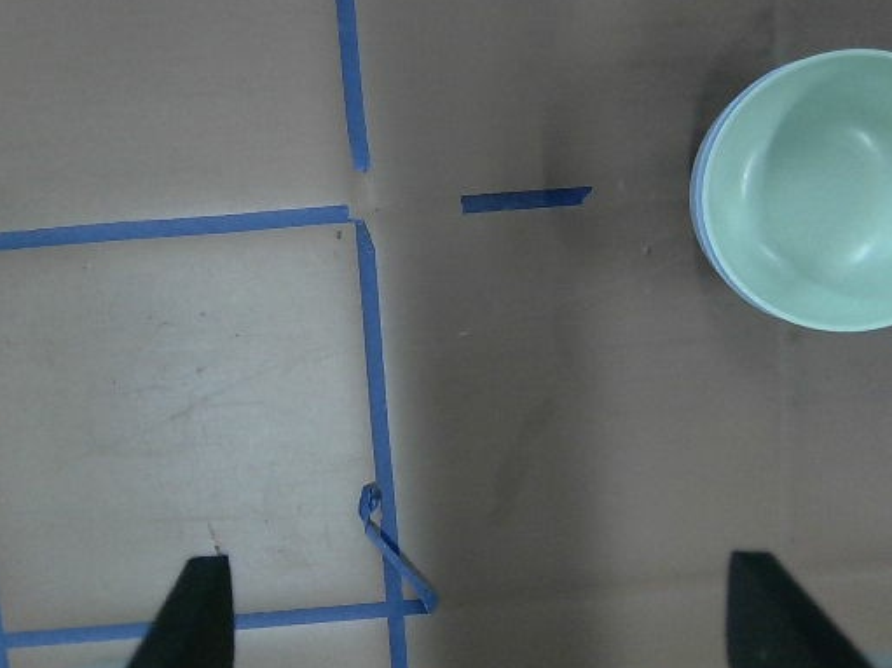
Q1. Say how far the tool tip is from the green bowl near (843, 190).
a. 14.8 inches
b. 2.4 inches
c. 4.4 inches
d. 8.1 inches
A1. a

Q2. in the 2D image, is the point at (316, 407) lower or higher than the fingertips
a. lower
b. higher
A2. b

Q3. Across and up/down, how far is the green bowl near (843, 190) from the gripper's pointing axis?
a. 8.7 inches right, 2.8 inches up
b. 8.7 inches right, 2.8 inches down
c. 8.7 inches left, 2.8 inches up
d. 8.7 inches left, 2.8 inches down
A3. a

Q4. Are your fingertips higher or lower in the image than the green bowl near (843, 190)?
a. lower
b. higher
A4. a

